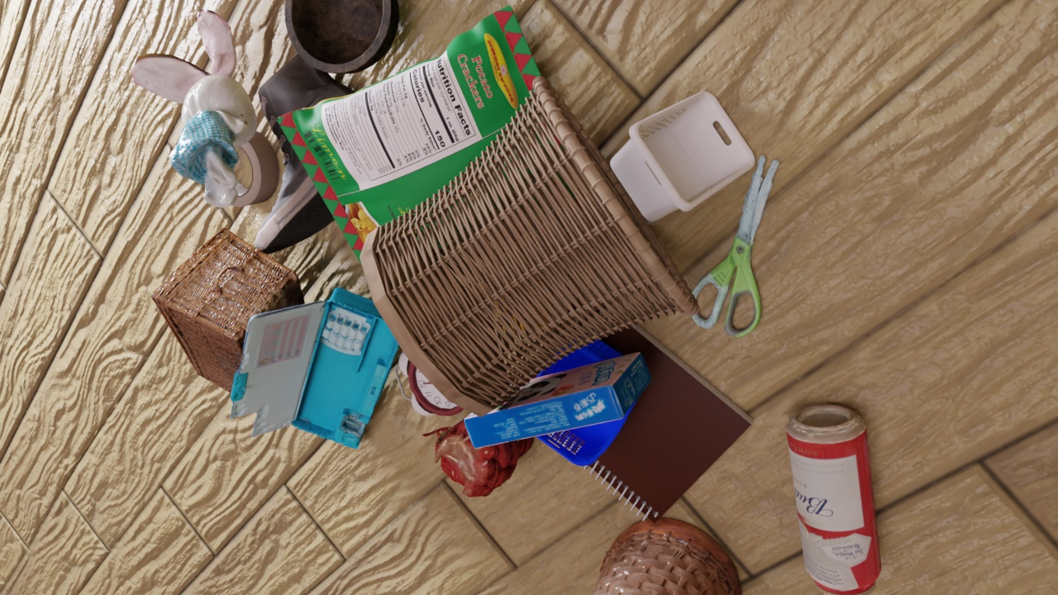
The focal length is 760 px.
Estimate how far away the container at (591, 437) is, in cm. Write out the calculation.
Edges: (583, 346), (584, 467)
Actual size ≈ 12.1 cm
Size in the image = sqrt((584 - 583)^2 + (467 - 346)^2) = 121 px
Depth = focal length * actual size / size in the image = 760 * 12.1 / 121 = 76.0 cm
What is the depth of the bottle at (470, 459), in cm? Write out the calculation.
Edges: (423, 434), (520, 457)
Actual size ≈ 11.0 cm
Size in the image = sqrt((520 - 423)^2 + (457 - 434)^2) = 100 px
Depth = focal length * actual size / size in the image = 760 * 11.0 / 100 = 83.6 cm
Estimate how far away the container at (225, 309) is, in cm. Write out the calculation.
Edges: (283, 264), (195, 371)
Actual size ≈ 16.3 cm
Size in the image = sqrt((283 - 195)^2 + (371 - 264)^2) = 139 px
Depth = focal length * actual size / size in the image = 760 * 16.3 / 139 = 89.1 cm
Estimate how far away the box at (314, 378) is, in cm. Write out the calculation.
Edges: (239, 366), (392, 365)
Actual size ≈ 18.0 cm
Size in the image = sqrt((392 - 239)^2 + (366 - 365)^2) = 153 px
Depth = focal length * actual size / size in the image = 760 * 18.0 / 153 = 89.4 cm
